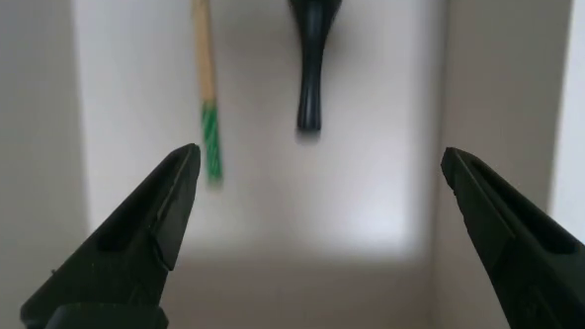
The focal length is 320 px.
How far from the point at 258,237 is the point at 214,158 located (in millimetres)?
84

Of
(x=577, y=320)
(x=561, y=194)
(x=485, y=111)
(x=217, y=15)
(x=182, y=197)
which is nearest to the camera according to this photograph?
(x=577, y=320)

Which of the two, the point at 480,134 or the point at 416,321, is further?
the point at 416,321

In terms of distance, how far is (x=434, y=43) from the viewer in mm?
267

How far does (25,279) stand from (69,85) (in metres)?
0.159

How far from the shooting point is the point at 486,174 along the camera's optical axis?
102 millimetres

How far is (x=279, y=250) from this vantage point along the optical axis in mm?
306

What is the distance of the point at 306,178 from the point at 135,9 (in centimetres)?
21.1

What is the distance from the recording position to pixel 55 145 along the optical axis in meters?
0.269

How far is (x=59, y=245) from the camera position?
0.270 metres

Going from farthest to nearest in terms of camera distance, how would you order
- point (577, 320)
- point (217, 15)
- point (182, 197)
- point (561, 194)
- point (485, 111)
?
point (217, 15)
point (485, 111)
point (561, 194)
point (182, 197)
point (577, 320)

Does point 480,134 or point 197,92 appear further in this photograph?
point 197,92

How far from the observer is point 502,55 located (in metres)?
0.181

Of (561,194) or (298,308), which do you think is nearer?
(561,194)

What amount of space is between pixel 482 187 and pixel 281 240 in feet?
0.745

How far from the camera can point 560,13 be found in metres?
0.137

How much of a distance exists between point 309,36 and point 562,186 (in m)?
0.198

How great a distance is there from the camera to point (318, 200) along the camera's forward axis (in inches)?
11.70

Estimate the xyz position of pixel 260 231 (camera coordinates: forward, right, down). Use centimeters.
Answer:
(30.5, -3.0, 6.3)

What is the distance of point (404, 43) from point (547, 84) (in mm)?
142

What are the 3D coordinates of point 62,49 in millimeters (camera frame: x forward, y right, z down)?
(275, -194, -97)

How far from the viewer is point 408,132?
0.281m

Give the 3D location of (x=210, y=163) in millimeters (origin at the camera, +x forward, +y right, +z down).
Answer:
(296, -74, -1)
